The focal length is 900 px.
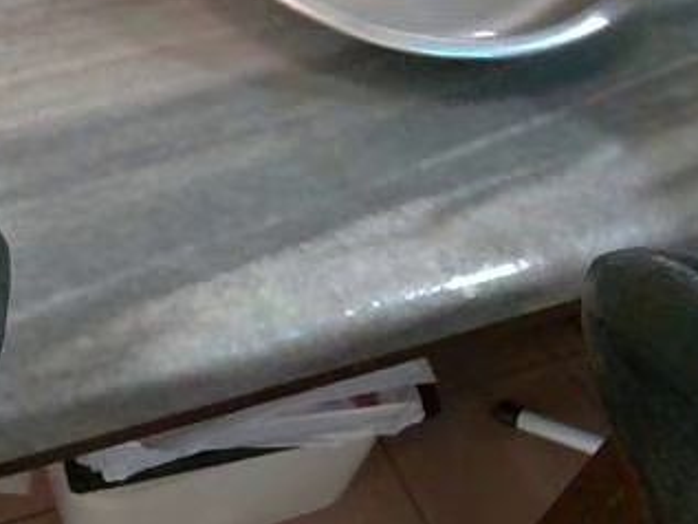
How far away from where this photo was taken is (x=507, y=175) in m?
0.205

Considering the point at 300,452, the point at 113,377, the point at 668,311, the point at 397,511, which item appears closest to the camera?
the point at 668,311

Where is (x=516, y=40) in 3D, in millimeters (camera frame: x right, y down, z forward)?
(40, -54, 220)

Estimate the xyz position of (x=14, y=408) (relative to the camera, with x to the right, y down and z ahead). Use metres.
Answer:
(-0.055, 0.024, 0.143)

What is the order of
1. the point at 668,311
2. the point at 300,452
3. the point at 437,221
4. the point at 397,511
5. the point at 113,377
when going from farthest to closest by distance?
the point at 397,511 > the point at 300,452 > the point at 437,221 > the point at 113,377 > the point at 668,311

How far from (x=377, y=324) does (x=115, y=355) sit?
5.0cm

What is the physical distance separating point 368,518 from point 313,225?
2.575 ft

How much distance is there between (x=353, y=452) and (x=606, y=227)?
25.41 inches

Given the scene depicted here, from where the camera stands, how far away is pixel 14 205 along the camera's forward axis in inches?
6.64

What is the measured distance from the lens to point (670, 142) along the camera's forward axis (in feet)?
0.732

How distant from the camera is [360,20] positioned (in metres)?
0.211

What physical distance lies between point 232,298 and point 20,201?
1.84 inches

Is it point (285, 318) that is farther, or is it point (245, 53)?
point (245, 53)

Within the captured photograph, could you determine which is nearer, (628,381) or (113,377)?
(628,381)

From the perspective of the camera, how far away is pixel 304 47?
0.712 feet

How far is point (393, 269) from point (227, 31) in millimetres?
78

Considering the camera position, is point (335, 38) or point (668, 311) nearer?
point (668, 311)

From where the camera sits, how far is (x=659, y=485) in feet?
0.294

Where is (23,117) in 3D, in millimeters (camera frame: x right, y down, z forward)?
(-70, -31, 184)

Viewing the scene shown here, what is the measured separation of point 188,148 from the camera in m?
0.188

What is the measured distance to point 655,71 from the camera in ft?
0.784

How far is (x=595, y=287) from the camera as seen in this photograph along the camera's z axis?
0.340 ft

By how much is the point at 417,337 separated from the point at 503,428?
870 mm
